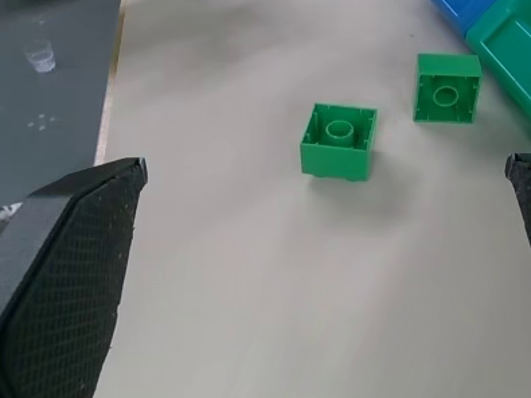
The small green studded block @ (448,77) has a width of 32 mm.
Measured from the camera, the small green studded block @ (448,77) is 277 mm away.
